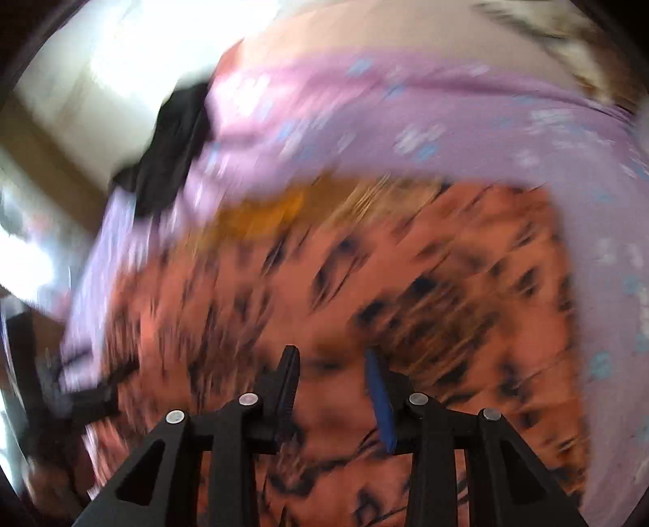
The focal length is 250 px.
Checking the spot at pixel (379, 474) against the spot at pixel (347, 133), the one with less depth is the spot at pixel (379, 474).
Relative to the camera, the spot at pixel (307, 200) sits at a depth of 19.5cm.
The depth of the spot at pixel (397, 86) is 22.2cm.
